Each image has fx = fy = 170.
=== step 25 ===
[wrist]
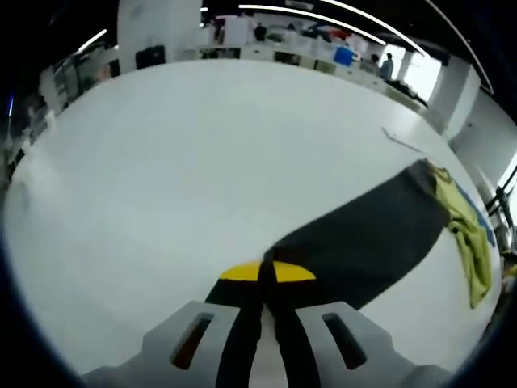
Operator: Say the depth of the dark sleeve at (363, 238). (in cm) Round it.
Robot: Approx. 14 cm.
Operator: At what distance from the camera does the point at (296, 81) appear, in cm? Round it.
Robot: Approx. 45 cm.
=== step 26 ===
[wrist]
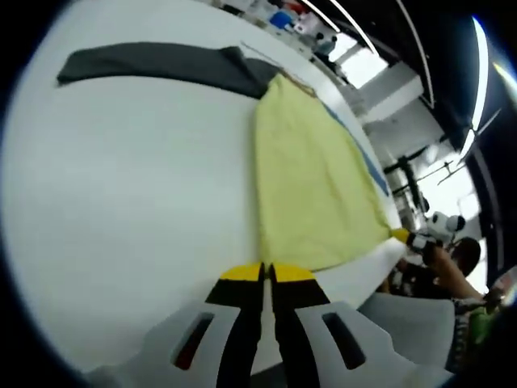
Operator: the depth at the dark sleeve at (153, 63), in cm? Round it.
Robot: Approx. 13 cm.
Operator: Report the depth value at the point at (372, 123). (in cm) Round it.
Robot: Approx. 345 cm.
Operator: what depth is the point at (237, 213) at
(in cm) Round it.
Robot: Approx. 13 cm.
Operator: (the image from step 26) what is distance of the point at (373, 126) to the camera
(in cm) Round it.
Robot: Approx. 355 cm.
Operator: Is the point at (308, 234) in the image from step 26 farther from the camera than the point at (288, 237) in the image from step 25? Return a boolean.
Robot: True
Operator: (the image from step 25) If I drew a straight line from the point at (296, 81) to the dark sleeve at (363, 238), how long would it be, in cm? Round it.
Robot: Approx. 49 cm.
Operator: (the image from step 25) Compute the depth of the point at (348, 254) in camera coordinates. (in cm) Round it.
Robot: Approx. 13 cm.
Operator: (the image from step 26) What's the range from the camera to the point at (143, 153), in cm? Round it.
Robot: Approx. 10 cm.
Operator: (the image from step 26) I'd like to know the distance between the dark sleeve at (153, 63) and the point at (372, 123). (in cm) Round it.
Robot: Approx. 457 cm.
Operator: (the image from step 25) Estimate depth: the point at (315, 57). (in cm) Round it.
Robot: Approx. 156 cm.
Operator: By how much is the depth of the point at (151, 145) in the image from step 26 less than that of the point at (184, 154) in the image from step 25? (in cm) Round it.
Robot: 8 cm.
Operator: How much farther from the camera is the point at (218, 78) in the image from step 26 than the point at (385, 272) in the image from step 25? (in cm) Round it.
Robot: 7 cm.
